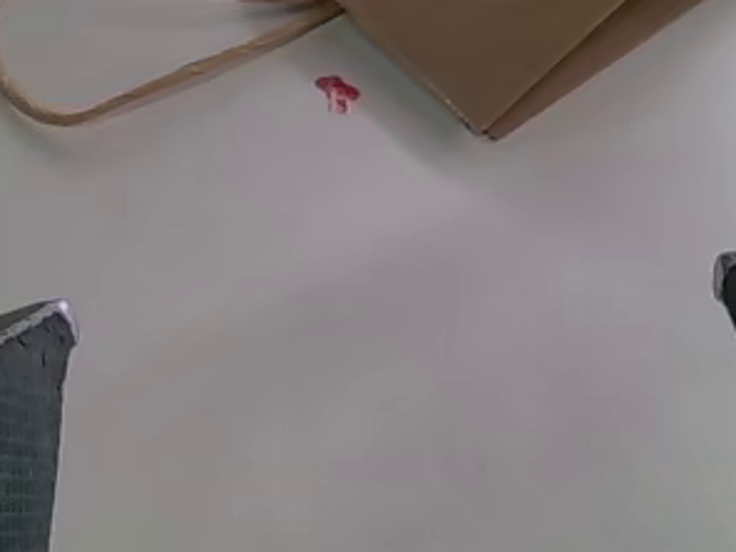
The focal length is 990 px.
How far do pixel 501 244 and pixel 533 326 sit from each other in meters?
0.02

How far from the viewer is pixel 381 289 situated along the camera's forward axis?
0.23m

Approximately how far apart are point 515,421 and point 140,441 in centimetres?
8.0

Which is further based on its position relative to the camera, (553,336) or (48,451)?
(553,336)

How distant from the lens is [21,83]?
0.25 meters

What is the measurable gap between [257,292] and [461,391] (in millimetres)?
51

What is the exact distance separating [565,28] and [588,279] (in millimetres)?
65

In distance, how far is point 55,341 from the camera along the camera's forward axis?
0.10 meters

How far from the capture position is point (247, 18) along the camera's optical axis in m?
0.27

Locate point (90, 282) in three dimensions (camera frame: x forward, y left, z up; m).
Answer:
(0.225, 0.064, -0.002)

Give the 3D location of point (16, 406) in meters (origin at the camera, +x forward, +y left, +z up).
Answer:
(0.087, 0.032, -0.012)

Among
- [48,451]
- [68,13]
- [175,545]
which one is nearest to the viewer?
[48,451]

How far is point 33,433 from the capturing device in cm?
9.1

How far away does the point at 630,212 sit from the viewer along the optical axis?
0.798ft

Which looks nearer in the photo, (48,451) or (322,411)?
(48,451)

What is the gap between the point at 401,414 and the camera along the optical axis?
0.699 feet

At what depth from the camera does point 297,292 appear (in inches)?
8.94

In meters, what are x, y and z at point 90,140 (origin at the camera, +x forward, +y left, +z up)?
(0.246, 0.070, 0.034)

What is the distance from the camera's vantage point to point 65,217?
233 millimetres

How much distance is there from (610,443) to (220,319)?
0.292ft

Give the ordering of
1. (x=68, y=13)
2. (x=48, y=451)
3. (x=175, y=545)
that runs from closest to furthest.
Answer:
(x=48, y=451), (x=175, y=545), (x=68, y=13)

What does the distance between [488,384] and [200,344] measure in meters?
0.06
